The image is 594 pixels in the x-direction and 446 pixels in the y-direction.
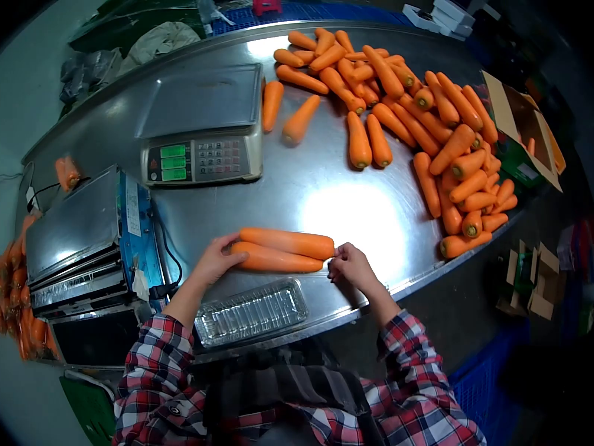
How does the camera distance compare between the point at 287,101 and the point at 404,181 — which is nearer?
the point at 404,181

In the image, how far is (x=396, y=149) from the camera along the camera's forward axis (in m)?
0.595

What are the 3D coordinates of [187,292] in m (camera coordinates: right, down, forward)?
(-0.186, 0.118, 0.346)

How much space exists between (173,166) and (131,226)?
19.4 cm

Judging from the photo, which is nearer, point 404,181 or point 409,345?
point 409,345

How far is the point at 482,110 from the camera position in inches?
15.39

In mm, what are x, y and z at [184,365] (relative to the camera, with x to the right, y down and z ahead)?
(-178, 227, 279)

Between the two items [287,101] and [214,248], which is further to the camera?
[287,101]

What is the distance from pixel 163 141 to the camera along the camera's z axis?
0.476 metres

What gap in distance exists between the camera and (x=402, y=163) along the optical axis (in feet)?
1.932

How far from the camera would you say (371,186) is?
0.563 metres

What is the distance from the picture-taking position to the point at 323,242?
1.577ft

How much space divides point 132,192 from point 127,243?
0.438ft

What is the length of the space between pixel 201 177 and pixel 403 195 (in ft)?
1.714

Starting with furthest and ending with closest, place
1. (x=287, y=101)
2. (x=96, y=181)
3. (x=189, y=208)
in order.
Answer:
1. (x=287, y=101)
2. (x=189, y=208)
3. (x=96, y=181)

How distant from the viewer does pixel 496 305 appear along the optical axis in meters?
1.021

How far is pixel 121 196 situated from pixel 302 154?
0.446m

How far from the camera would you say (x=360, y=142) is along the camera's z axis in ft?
1.806

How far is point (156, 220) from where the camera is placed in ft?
1.653

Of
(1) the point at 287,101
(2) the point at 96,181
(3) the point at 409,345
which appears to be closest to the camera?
(3) the point at 409,345

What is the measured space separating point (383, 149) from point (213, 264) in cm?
49.4

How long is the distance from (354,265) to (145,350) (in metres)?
0.399

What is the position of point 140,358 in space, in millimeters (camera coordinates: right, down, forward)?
(-224, 195, 228)
